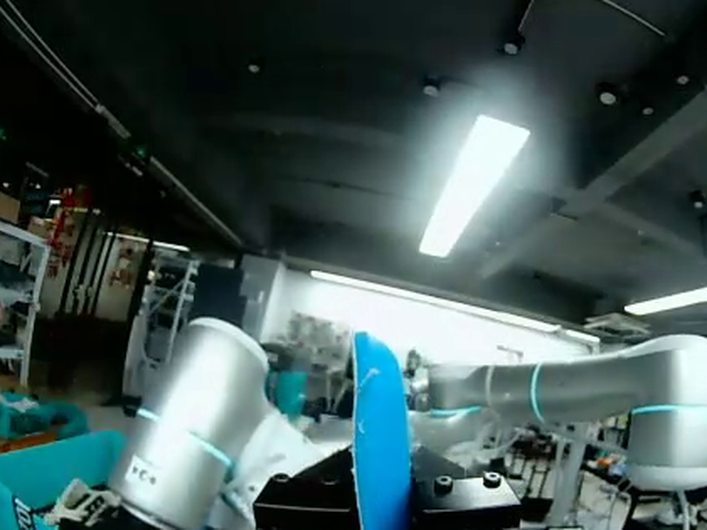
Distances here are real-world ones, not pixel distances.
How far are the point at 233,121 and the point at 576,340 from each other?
16.272 ft

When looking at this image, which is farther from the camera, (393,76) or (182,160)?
(182,160)

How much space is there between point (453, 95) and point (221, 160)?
2.39 metres

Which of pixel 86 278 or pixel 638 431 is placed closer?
pixel 638 431

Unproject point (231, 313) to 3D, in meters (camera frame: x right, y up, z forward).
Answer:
(-0.645, -0.240, 1.785)

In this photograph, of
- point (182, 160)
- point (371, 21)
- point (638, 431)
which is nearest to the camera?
point (638, 431)

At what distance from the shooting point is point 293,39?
190.8cm

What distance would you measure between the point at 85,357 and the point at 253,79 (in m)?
3.24

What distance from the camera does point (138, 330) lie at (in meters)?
3.58

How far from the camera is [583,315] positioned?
400.6cm

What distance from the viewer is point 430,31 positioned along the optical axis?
5.325 ft

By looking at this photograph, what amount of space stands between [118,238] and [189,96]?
76.65 inches

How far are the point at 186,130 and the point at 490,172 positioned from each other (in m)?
2.58

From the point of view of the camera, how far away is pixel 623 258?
2752 millimetres

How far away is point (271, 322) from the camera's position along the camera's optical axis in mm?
4620

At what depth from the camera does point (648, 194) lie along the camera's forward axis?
1.99 metres

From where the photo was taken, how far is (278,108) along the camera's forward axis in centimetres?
260.1

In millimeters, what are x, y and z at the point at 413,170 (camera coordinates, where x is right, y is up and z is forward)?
(486, 802, 2900)

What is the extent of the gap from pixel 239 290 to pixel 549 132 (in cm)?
214.9

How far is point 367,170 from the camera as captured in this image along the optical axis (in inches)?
121.71

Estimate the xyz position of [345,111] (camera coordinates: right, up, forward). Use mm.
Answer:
(-73, 1137, 2463)

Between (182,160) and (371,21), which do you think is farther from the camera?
(182,160)

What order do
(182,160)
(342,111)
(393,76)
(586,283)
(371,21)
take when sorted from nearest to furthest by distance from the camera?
(371,21), (393,76), (342,111), (182,160), (586,283)
